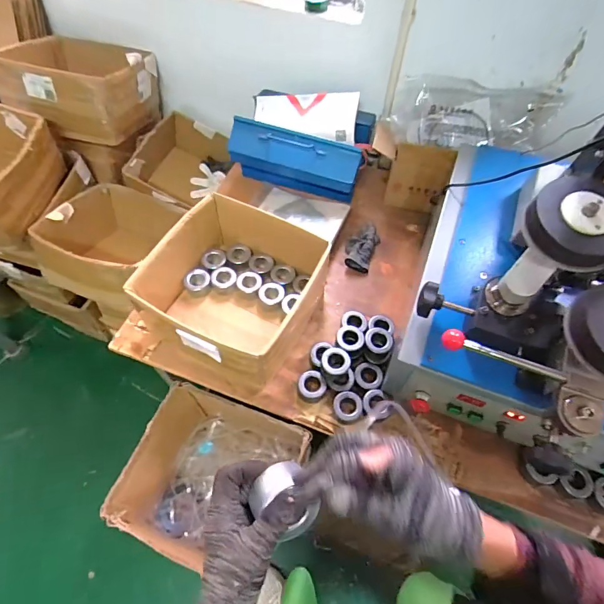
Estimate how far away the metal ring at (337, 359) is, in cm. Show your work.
Edge pixels: (320, 361), (351, 361)
Real size ≈ 6.5 cm
Size in the image = 351 - 320 = 31 px
Focal length ≈ 390 px
Depth = focal length * real size / size in the image = 390 * 6.5 / 31 = 81.8 cm
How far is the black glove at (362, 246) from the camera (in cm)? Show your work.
Edge pixels: (371, 224), (353, 271)
Real size ≈ 13.5 cm
Size in the image = sqrt((371 - 353)^2 + (271 - 224)^2) = 50 px
Depth = focal length * real size / size in the image = 390 * 13.5 / 50 = 105.3 cm
